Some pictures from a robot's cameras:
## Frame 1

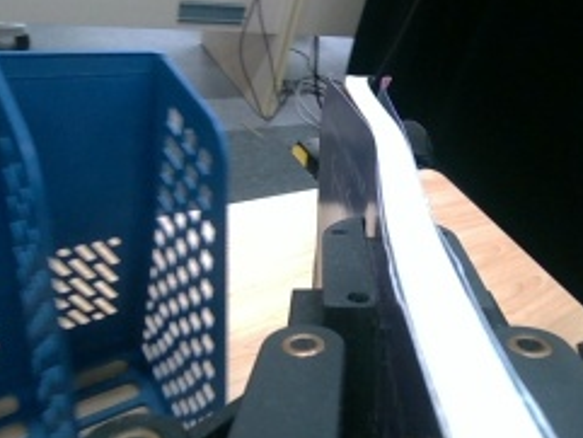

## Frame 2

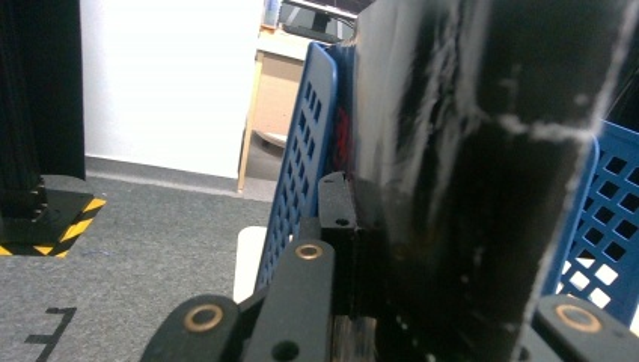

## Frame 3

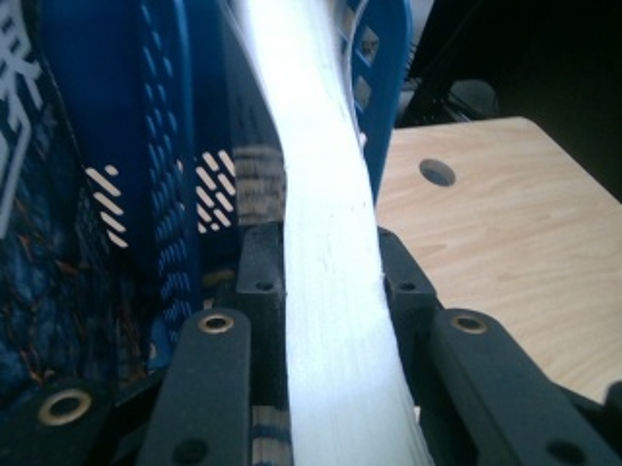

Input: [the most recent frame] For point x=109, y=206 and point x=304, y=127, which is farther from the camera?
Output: point x=109, y=206
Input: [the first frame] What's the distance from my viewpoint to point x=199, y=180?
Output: 28.5 cm
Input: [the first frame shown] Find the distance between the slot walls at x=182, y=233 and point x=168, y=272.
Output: 4.7 cm
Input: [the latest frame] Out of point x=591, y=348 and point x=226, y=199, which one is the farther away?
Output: point x=591, y=348
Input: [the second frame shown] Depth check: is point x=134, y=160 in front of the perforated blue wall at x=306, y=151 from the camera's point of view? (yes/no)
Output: no
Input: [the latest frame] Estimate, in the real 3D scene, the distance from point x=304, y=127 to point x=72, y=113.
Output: 15.8 cm
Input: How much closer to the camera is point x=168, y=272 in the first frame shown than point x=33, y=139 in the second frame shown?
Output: 68.8 cm
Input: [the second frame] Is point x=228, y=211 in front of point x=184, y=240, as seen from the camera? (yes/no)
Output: no
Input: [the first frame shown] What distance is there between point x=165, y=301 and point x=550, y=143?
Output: 138.6 cm
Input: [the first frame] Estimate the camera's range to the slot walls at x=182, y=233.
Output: 31.9 cm
